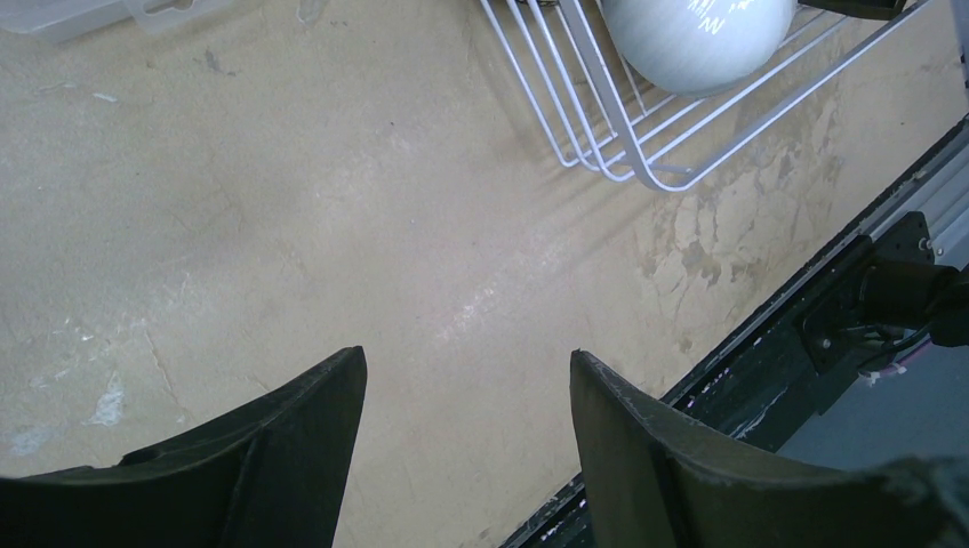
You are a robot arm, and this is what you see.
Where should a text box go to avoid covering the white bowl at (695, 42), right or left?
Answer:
Left
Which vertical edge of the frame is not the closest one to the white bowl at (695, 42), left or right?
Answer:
Left
